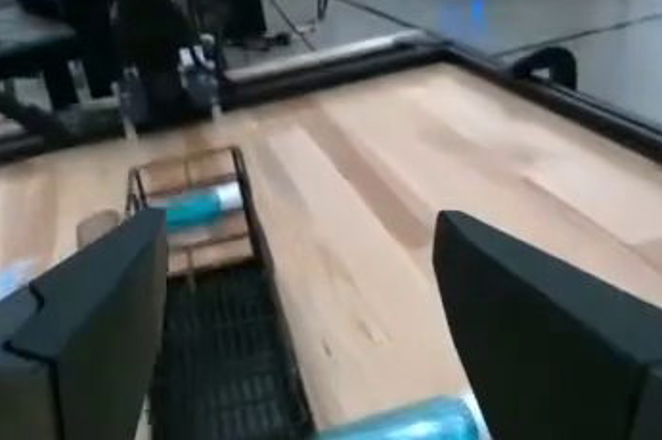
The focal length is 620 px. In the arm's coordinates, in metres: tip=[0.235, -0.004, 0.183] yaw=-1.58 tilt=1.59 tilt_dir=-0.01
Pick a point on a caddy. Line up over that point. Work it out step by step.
Caddy: pixel (219, 328)
Where the gripper would land: below the picture
Error right in the picture ~ -0.060 m
Error up in the picture ~ 0.221 m
Picture right, in the arm's axes = (cos(yaw), sin(yaw)) = (cos(-1.58), sin(-1.58)) = (-0.009, -1.000)
Picture up, in the arm's axes = (-sin(yaw), cos(yaw)) = (1.000, -0.009)
Move = error right * picture right + error up * picture up = -0.060 * (-0.009, -1.000) + 0.221 * (1.000, -0.009) = (0.222, 0.058) m
Target = tip + move = (0.235, -0.004) + (0.222, 0.058) = (0.457, 0.054) m
Distance to move = sqrt(0.222**2 + 0.058**2) = 0.229 m
Lined up before the move (within 0.02 m)? 0.229 >= 0.02, so no
